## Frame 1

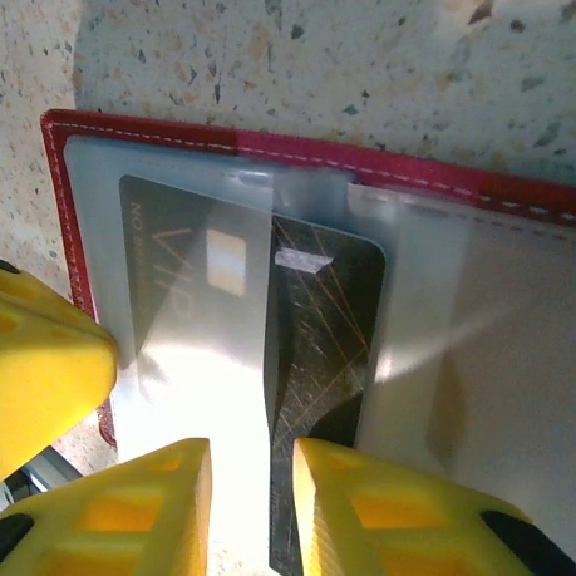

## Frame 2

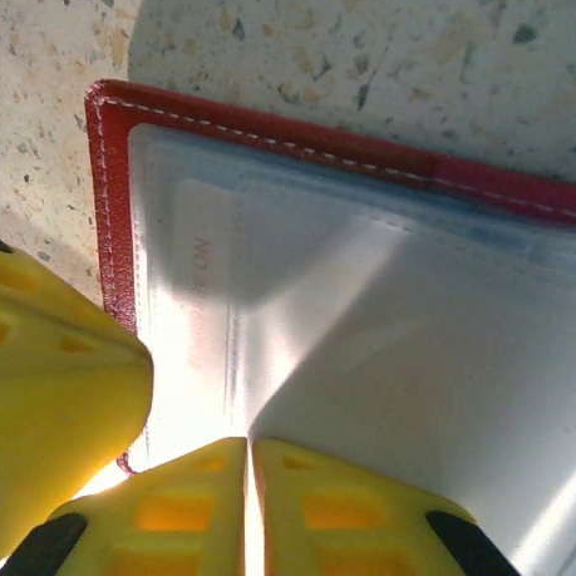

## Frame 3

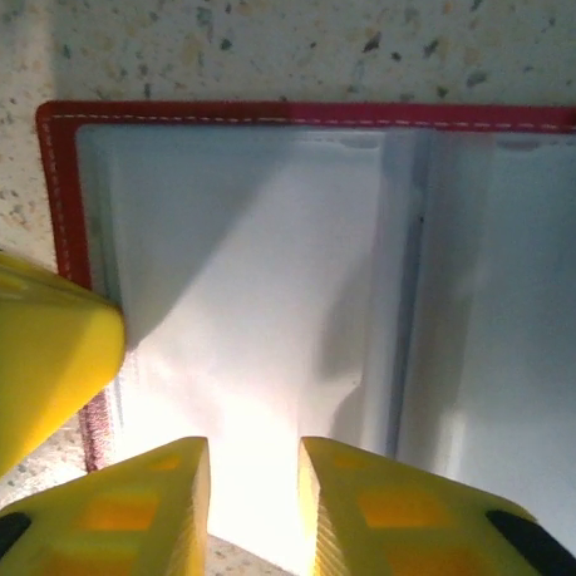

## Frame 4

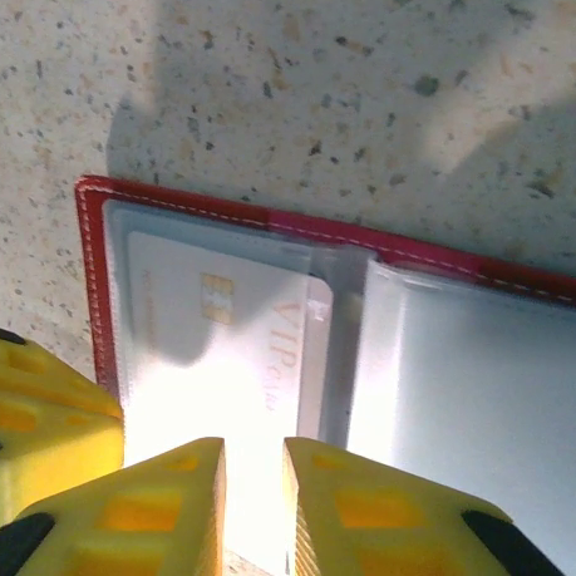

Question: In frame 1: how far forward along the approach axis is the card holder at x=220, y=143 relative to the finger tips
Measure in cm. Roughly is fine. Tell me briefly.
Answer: About 2 cm.

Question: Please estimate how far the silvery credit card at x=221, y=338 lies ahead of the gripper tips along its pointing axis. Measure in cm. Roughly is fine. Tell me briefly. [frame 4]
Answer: 3 cm from the fingertips.

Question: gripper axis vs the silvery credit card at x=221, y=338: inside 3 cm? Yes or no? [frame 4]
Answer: yes

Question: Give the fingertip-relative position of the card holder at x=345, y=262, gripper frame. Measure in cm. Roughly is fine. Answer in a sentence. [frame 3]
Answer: Head 2 cm right, 3 cm up and 2 cm forward.

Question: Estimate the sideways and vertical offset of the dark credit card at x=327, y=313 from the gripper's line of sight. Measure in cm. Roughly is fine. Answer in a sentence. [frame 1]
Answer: Move the gripper 1 cm right and 3 cm up.

